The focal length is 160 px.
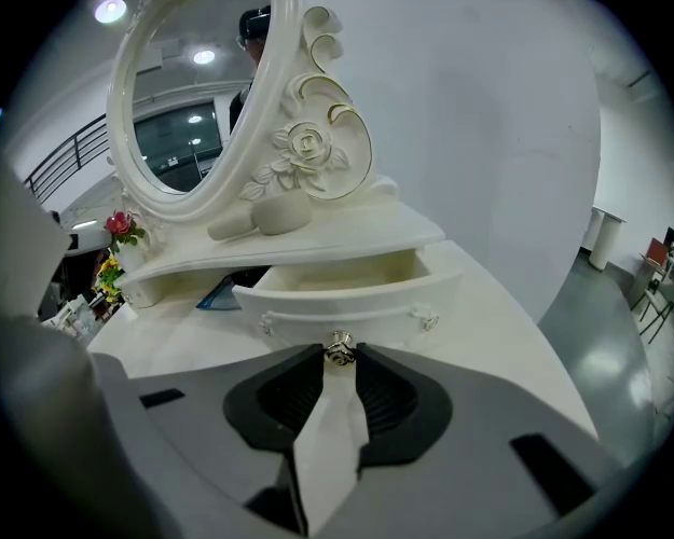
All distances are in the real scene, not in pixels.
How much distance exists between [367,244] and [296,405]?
123 millimetres

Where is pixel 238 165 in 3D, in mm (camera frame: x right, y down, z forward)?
(-148, -156, 199)

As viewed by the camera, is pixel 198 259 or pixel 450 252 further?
pixel 450 252

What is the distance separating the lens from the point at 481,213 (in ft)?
0.971

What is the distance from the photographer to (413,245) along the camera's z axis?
5.06 inches

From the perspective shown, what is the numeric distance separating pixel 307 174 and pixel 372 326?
213 mm

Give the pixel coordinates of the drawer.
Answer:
(346,285)

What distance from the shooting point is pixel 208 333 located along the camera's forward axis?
18.9 centimetres

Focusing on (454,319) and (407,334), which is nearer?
(407,334)

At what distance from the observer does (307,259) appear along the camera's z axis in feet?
0.451

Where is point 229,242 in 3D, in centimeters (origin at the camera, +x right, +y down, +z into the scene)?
(-14.9, -3.7, 20.1)

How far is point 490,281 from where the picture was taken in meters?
0.179

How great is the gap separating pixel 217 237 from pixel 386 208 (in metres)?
0.233

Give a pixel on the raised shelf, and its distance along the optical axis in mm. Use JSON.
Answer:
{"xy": [368, 222], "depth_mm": 172}

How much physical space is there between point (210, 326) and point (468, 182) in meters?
0.571

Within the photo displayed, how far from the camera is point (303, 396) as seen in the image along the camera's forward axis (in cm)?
8.5

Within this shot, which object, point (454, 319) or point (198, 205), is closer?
point (454, 319)

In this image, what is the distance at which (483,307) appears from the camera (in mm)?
152

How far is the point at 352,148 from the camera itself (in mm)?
188
